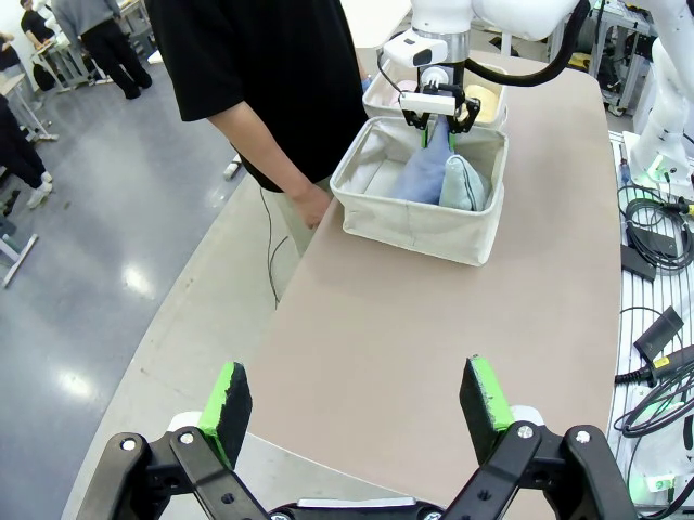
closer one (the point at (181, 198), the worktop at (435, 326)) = worktop at (435, 326)
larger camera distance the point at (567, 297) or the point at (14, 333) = point at (14, 333)
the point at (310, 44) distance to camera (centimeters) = 66.2
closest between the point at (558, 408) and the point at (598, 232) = point at (558, 408)
